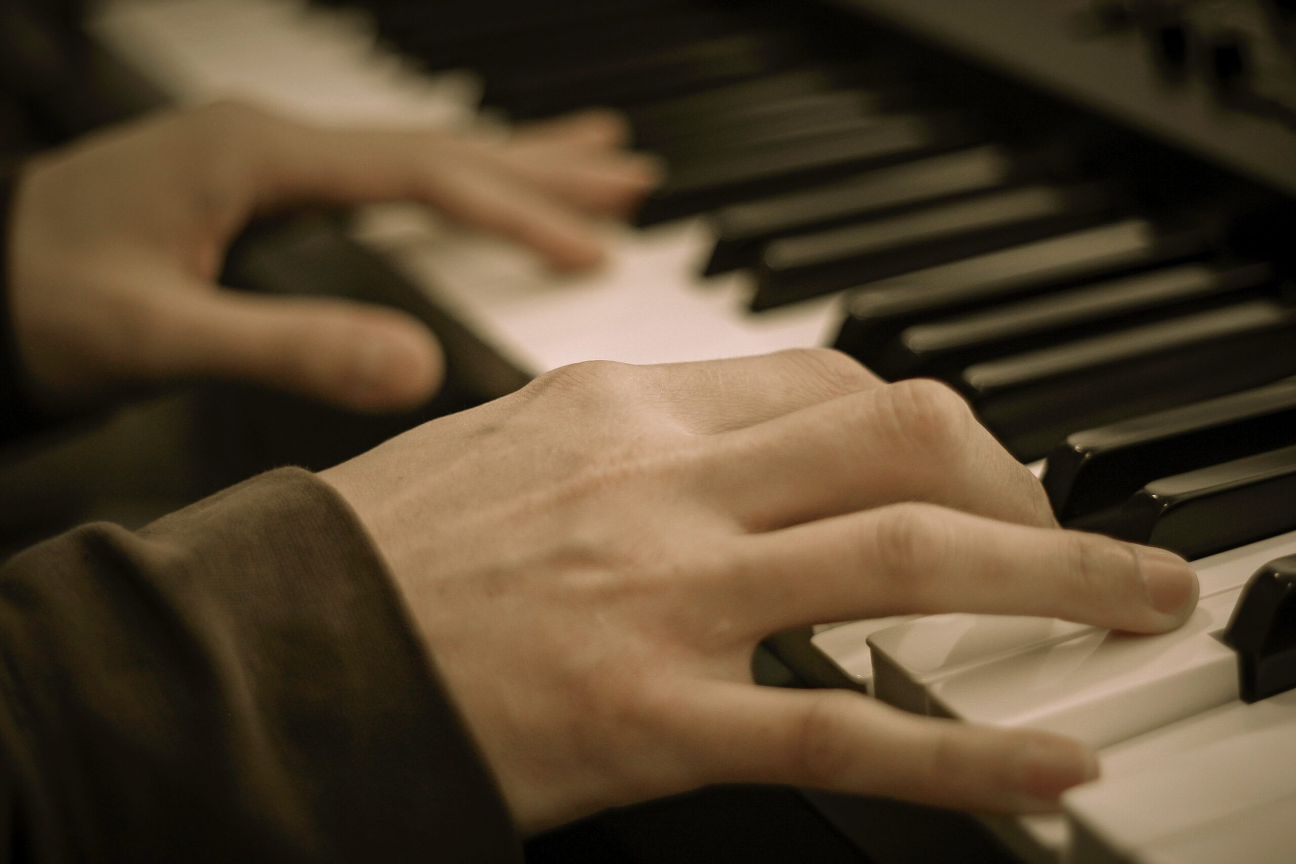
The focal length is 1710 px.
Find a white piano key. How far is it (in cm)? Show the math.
Location: (1102, 680)
Endpoints: (933, 709), (1234, 659)
Apparent size = √((1234 − 933)² + (709 − 659)²) = 305 px
Actual size ≈ 4.7 cm
Distance = focal length × actual size / apparent size = 1710 × 4.7 / 305 = 26.4 cm
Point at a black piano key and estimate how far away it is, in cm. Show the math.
Location: (1069, 318)
Endpoints: (875, 368), (1271, 271)
Apparent size = √((1271 − 875)² + (368 − 271)²) = 408 px
Actual size ≈ 8.5 cm
Distance = focal length × actual size / apparent size = 1710 × 8.5 / 408 = 35.6 cm
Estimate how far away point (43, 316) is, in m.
0.450
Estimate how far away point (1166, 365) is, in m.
0.340
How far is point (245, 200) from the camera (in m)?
0.467
